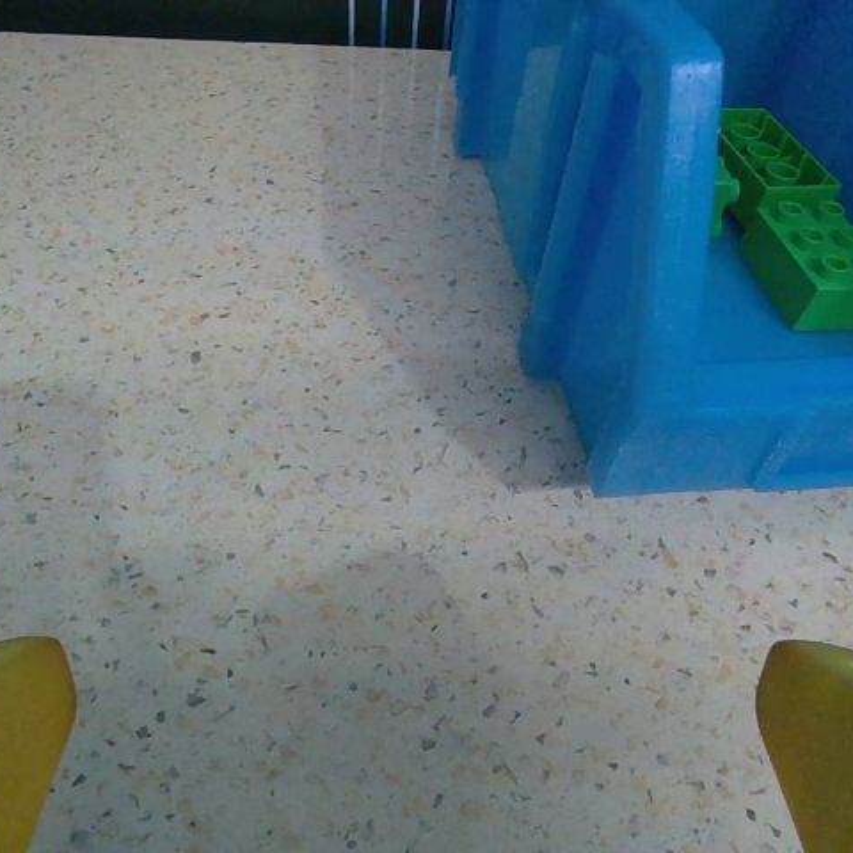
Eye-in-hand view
Operator: Say whether I should move up or down, in my camera's view, to point at the blue tray at pixel 589,96.
1: down
2: up
Robot: 2
Operator: Advance the TCP 6 cm along its approach direction: would it remain short of the blue tray at pixel 589,96?
1: Yes
2: No
Robot: 1
Operator: Align with the blue tray at pixel 589,96: left or right?
1: left
2: right
Robot: 2
